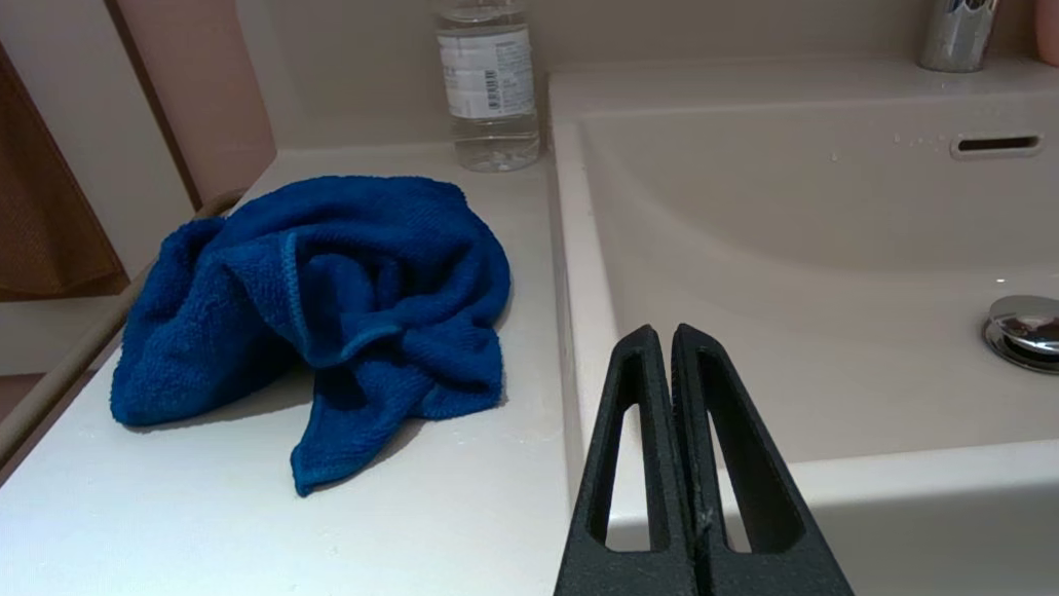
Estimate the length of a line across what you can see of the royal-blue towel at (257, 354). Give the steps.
Physical span ≈ 17.5 cm
Edges: (111, 412), (506, 258)
Span in pixels = √((506 − 111)² + (412 − 258)²) = 424 px
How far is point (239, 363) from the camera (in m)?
0.248
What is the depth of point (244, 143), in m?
0.525
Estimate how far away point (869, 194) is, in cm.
46.5
